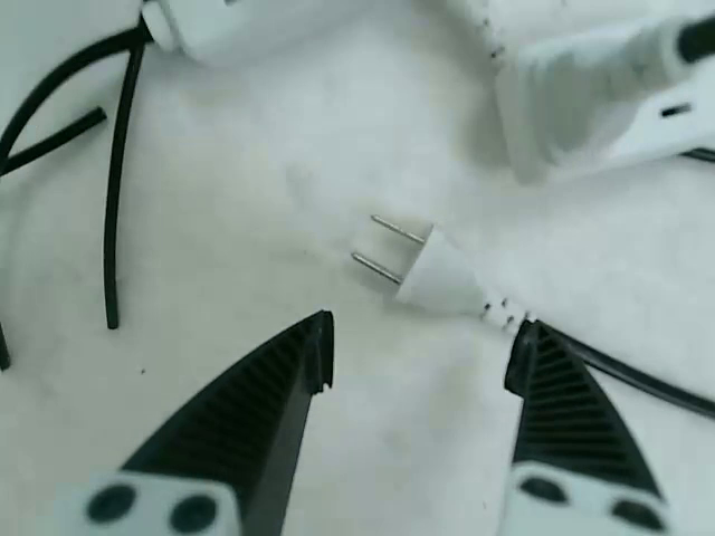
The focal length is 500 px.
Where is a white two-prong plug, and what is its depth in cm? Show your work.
Pixel: (440, 284)
Opposite edges: (414, 305), (463, 254)
Apparent size = sqrt((463 - 414)**2 + (305 - 254)**2) = 71 px
Actual size ~ 2.1 cm
Depth = focal length * actual size / apparent size = 500 * 2.1 / 71 = 14.8 cm
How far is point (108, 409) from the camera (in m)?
0.168
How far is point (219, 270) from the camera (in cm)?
15.4
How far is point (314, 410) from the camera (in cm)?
16.1
